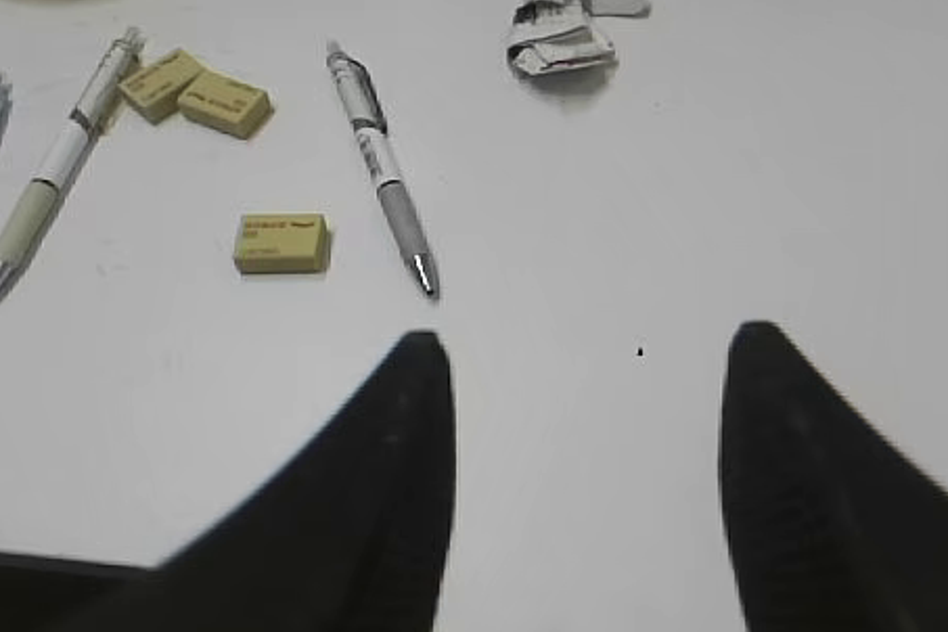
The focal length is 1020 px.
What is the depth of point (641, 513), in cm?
32.7
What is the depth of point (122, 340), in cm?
36.5
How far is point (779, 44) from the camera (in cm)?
45.5
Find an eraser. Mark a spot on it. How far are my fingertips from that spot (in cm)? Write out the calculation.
Where the fingertips would meet: at (593, 411), depth: about 12.1 cm
Eraser: at (279, 243), depth: about 37.7 cm
Forward = object depth - fingertip depth = 37.7 - 12.1 = 25.6 cm
Right of the fingertips: about -11.7 cm
Down from the fingertips: about -0.8 cm
Straight-line distance = sqrt(forward^2 + right^2 + down^2) = sqrt(25.6^2 + (-11.7)^2 + (-0.8)^2) = 28.2 cm
